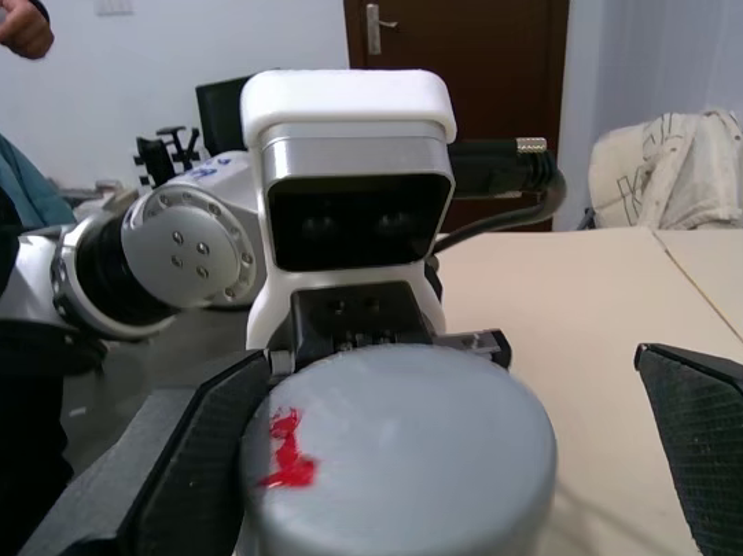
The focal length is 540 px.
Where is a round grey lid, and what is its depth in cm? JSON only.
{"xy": [400, 460], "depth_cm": 7.3}
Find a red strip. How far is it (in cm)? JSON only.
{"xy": [295, 467], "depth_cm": 7.6}
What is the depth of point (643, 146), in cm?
123.8
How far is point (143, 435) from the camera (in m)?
0.065
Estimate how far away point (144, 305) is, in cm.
26.0
